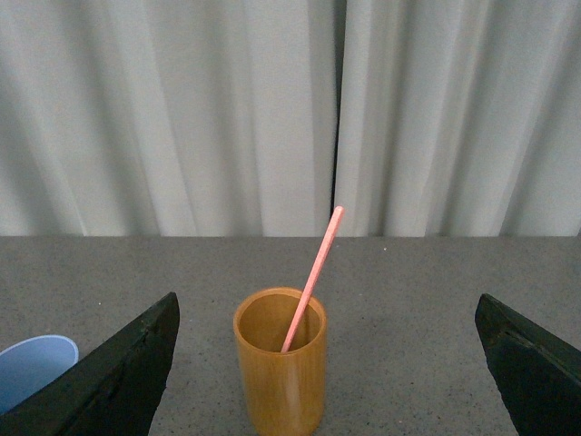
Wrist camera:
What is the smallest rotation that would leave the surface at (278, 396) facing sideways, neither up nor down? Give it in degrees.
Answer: 1
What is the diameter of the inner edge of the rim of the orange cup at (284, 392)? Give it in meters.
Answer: 0.07
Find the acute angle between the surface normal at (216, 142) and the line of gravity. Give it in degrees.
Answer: 87
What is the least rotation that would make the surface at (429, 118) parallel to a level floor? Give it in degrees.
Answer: 88
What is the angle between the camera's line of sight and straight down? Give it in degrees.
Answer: 62
